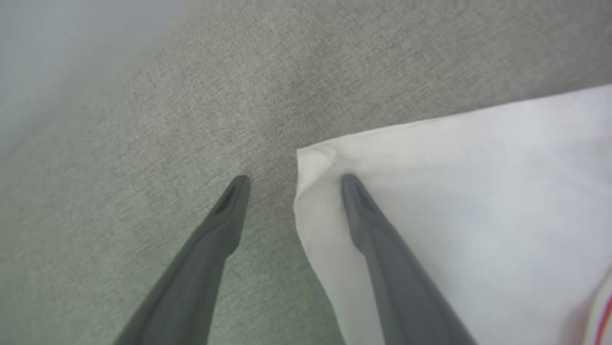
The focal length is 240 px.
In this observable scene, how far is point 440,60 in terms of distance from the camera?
9.0 centimetres

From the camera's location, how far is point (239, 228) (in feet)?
0.28

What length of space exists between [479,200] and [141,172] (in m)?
0.14

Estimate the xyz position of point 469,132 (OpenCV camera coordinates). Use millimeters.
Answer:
(61, -12, 86)

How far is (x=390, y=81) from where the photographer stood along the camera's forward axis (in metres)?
0.09

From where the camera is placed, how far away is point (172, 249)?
0.10m

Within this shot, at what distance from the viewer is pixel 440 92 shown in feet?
0.29

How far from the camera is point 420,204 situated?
88mm

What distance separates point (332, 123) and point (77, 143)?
13.5 cm

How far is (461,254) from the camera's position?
8.4 cm

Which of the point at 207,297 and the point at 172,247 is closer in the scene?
the point at 207,297

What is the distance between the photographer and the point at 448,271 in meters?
0.08

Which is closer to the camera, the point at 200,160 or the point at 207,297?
the point at 207,297

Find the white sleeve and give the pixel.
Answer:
(478, 192)

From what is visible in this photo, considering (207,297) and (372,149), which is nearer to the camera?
(207,297)

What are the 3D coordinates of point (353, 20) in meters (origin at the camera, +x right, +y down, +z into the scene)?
(0.020, -0.060, 0.097)

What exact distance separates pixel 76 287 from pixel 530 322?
203 mm

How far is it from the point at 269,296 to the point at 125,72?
5.19 inches
